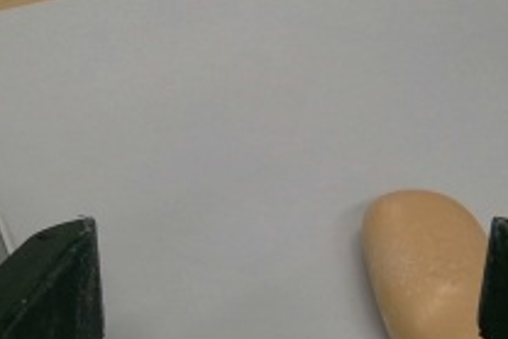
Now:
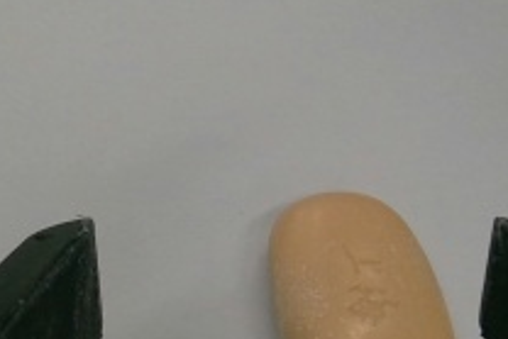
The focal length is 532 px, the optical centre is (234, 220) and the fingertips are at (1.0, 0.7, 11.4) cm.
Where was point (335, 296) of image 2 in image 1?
[422, 262]
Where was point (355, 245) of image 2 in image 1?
[435, 227]
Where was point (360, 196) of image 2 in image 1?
[435, 193]
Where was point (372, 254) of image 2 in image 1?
[449, 235]
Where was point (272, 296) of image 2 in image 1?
[368, 262]
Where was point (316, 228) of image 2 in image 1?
[403, 214]
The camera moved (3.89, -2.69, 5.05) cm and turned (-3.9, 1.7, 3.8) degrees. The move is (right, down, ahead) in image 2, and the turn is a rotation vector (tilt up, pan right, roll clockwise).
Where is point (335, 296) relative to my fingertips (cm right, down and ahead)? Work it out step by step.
In image 1: (422, 262)
Lens distortion: small
Without the rotation = (422, 262) rotated by (3.9, -1.7, -3.8) degrees = (405, 214)
Disparity in y = 214 - 296 = -82 px
Pixels from centre = 214 - 220 = -6 px
Depth = (focal length × move down - pixels from centre × move ahead) / disparity = (532 × (-2.69) - (-6) × 5.05) / (-82) = (-1431.08 - (-30.3)) / (-82) = -1400.78 / (-82) = 17.1 cm
Right of the camera = (x - centre x) × depth / focal length = (335 - 234) × 17.1 / 532 = 3.2 cm
Down from the camera = (y - centre y) × depth / focal length = (296 - 220) × 17.1 / 532 = 2.4 cm
From the fingertips = (right, down, depth) - fingertips = (3.2, 2.4, 17.1) - (1.0, 0.7, 11.4) = (2.2, 1.7, 5.7) cm
Between the fingers? no
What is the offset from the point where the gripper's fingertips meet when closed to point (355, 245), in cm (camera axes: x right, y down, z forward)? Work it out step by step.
In image 1: (435, 227)
Lens distortion: small
Without the rotation = (435, 227) rotated by (3.9, -1.7, -3.8) degrees = (416, 178)
Disparity in y = 178 - 245 = -67 px
Pixels from centre = 178 - 220 = -42 px
Depth = (focal length × move down - pixels from centre × move ahead) / disparity = (532 × (-2.69) - (-42) × 5.05) / (-67) = (-1431.08 - (-212.1)) / (-67) = -1218.98 / (-67) = 18.2 cm
Right of the camera = (x - centre x) × depth / focal length = (355 - 234) × 18.2 / 532 = 4.1 cm
Down from the camera = (y - centre y) × depth / focal length = (245 - 220) × 18.2 / 532 = 0.9 cm
From the fingertips = (right, down, depth) - fingertips = (4.1, 0.9, 18.2) - (1.0, 0.7, 11.4) = (3.1, 0.2, 6.8) cm
Between the fingers? no
